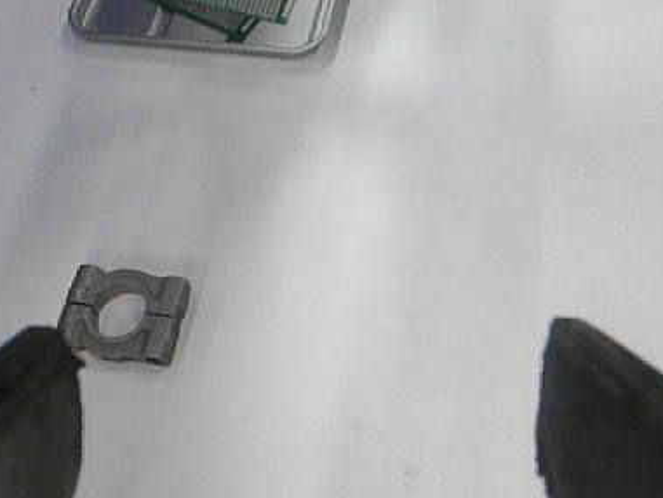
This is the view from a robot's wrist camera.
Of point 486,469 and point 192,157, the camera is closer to point 486,469.
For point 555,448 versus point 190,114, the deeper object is point 190,114.
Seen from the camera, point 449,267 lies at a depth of 379 millimetres.
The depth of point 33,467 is 97 millimetres.
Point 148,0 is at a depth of 464 millimetres.
